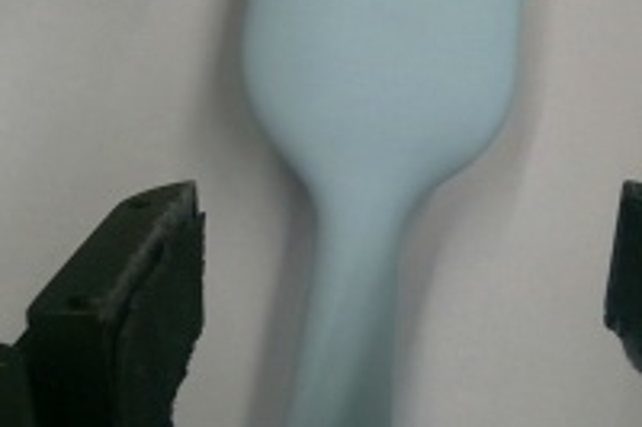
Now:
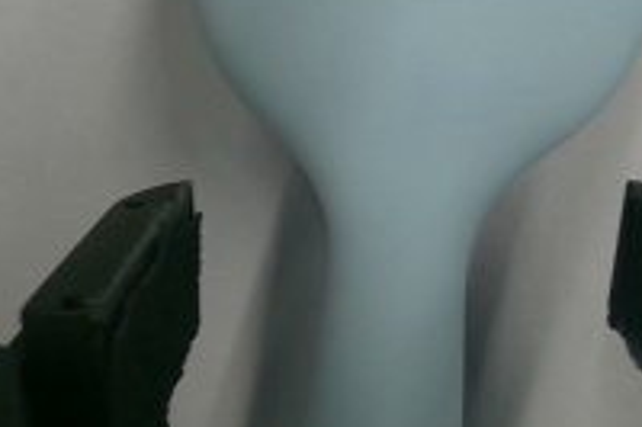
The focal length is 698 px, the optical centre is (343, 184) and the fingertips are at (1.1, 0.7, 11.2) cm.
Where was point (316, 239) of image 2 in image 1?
[310, 246]
